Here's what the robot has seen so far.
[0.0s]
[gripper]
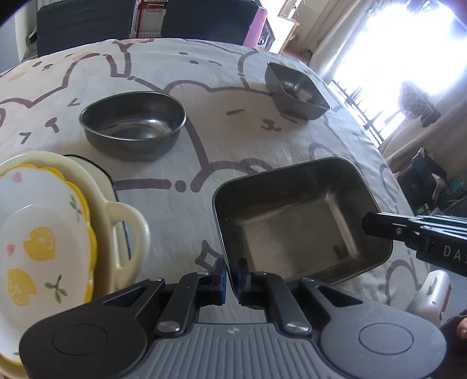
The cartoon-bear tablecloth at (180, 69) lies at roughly 12.7 inches from the camera.
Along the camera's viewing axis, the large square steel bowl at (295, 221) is 7.3 inches out.
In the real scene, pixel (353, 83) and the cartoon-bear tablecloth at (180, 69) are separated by 107.3 inches, point to point.
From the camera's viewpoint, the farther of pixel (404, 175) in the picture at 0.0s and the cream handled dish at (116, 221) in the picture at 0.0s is pixel (404, 175) in the picture at 0.0s.
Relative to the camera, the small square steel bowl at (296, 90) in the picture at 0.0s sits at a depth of 15.9 inches.
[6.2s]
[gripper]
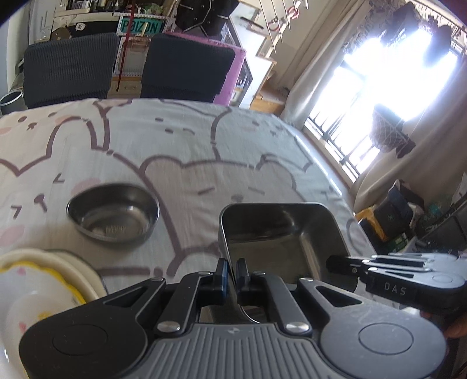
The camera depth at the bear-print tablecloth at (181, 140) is 16.2 inches.
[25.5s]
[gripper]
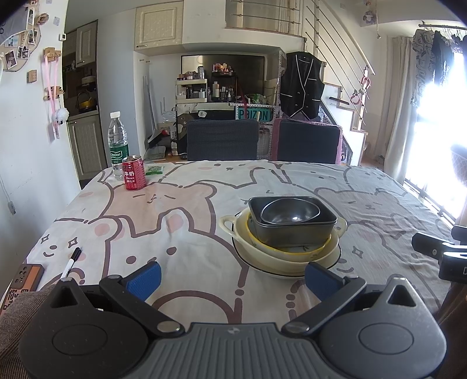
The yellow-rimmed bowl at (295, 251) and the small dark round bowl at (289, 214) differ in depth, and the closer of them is the yellow-rimmed bowl.
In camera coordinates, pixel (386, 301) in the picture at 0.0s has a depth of 9.6 inches.
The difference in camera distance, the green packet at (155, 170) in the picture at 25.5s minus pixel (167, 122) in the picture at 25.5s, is -65.0 inches.
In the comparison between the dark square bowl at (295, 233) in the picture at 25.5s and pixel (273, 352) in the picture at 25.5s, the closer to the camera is pixel (273, 352) in the picture at 25.5s.
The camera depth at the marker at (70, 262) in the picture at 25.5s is 13.1 inches.
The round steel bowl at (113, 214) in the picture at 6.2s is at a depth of 10.1 inches.
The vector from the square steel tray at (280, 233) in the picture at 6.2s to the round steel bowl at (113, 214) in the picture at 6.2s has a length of 8.3 inches.
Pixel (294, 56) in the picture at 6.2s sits 91.3 inches from the camera.
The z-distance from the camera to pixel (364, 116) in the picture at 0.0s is 79.6 inches.
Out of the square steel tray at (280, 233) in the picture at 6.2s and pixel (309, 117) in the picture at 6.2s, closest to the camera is the square steel tray at (280, 233) in the picture at 6.2s.
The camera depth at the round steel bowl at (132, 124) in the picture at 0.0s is 8.8 inches.
